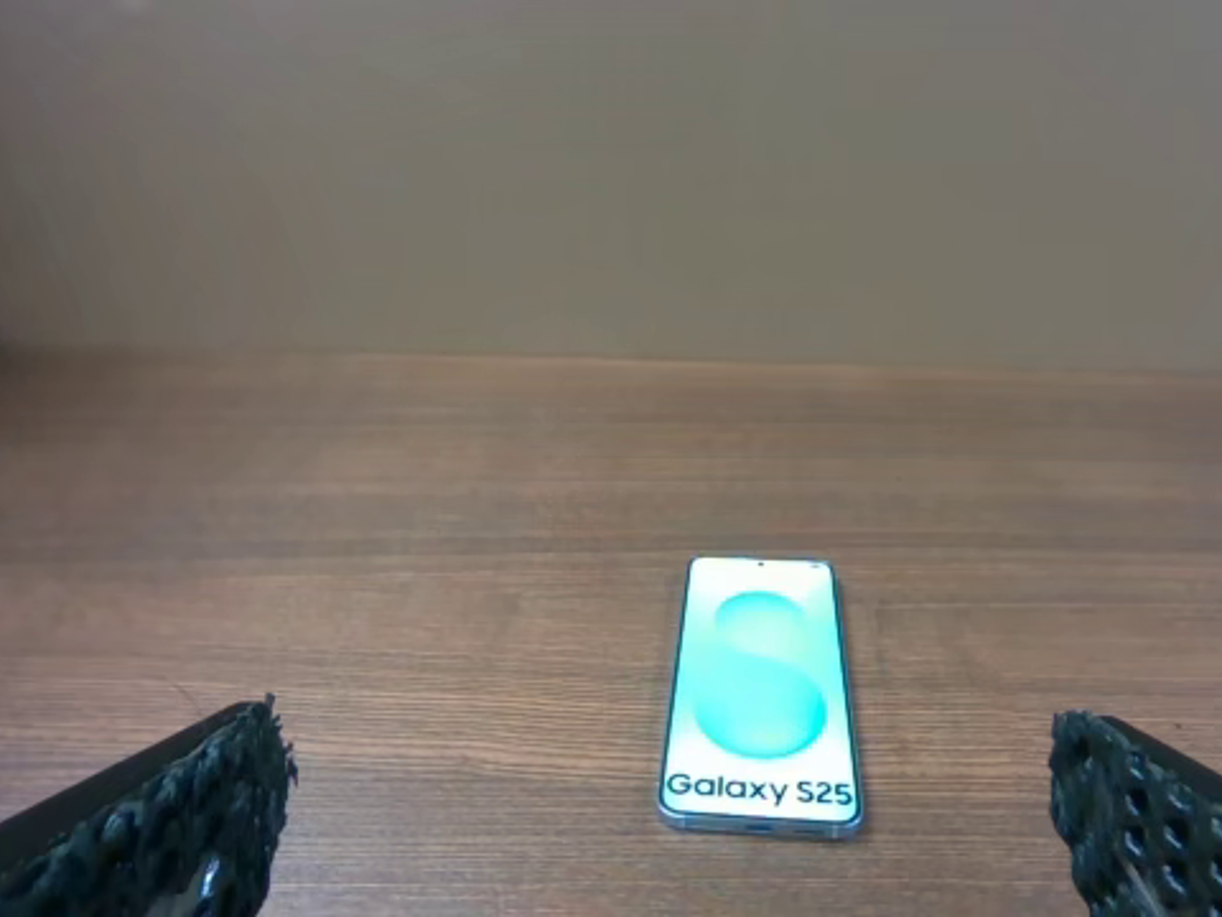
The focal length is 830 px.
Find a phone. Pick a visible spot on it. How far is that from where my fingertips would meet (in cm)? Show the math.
Where the fingertips would meet: at (678, 752), depth ≈ 9.5 cm
Phone: at (762, 762), depth ≈ 29.5 cm
Ahead = object depth − fingertip depth = 29.5 − 9.5 = 20.0 cm
Right of the fingertips ≈ 2.8 cm
Down from the fingertips ≈ 7.4 cm
Distance = √(ahead² + right² + down²) = √(20.0² + 2.8² + 7.4²) = 21.5 cm
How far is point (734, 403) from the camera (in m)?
0.57
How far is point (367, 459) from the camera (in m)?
0.50
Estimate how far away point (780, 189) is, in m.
0.56
